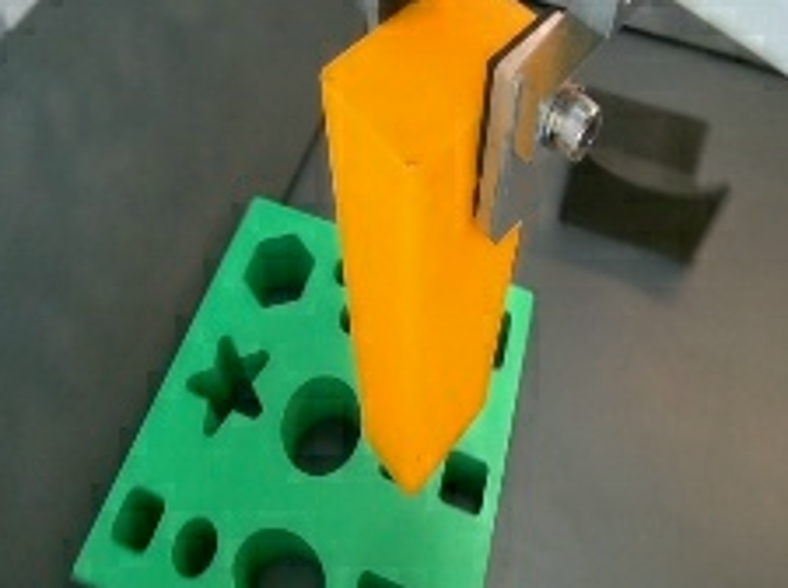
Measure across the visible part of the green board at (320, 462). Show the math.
Physical size ≈ 22.7 cm
Endpoints: (154, 404), (492, 522)
Apparent size = √((492 - 154)² + (522 - 404)²) = 358 px
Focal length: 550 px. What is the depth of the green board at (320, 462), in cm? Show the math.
Depth = focal length × physical size / apparent size = 550 × 22.7 / 358 = 34.9 cm
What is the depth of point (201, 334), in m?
0.389
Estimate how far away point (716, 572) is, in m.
0.367
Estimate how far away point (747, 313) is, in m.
0.458
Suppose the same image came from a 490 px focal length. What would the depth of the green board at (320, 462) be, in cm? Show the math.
Depth = focal length × physical size / apparent size = 490 × 22.7 / 358 = 31.1 cm
